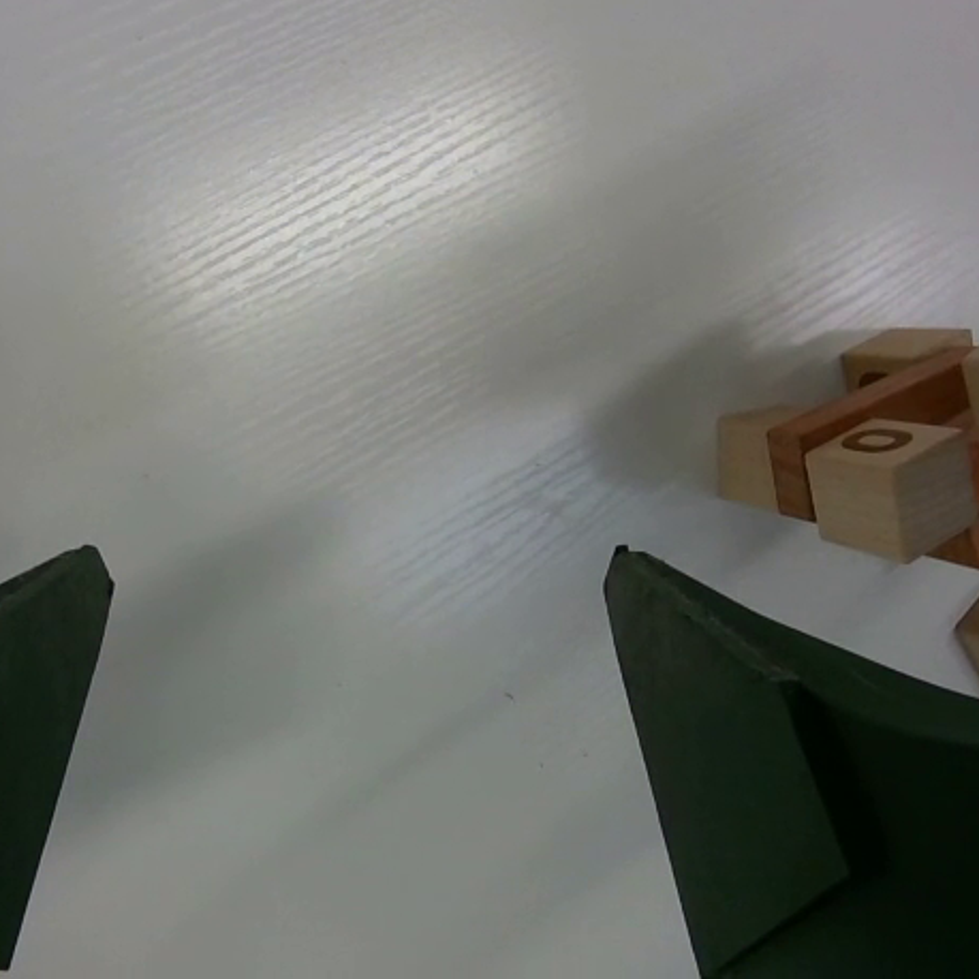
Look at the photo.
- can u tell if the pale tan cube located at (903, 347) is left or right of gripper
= right
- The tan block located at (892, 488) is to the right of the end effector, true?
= Yes
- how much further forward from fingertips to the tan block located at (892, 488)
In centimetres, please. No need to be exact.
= 6
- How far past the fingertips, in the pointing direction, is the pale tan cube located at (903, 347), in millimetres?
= 141
